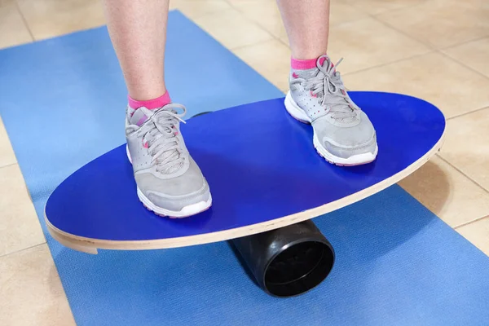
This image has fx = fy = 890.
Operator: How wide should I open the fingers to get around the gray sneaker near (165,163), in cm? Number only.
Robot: 9.8
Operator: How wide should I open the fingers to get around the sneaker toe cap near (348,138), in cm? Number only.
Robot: 10.0
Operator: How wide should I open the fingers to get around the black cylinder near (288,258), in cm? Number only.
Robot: 11.8
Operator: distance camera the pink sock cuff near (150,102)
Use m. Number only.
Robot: 1.522
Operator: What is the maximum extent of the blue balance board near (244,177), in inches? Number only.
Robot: 27.7
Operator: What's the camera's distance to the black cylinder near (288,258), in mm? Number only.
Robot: 1510
